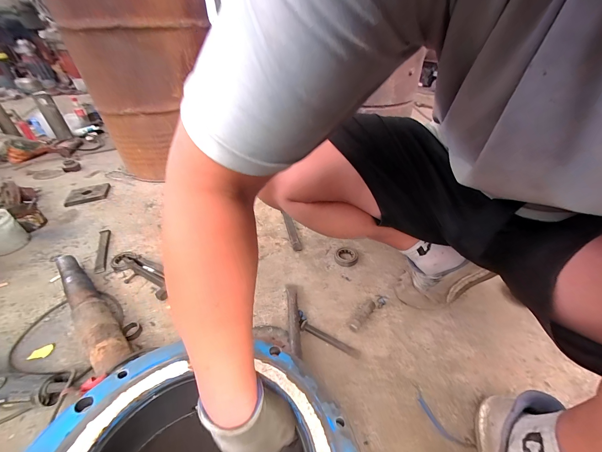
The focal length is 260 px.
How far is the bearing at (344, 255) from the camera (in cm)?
79.8
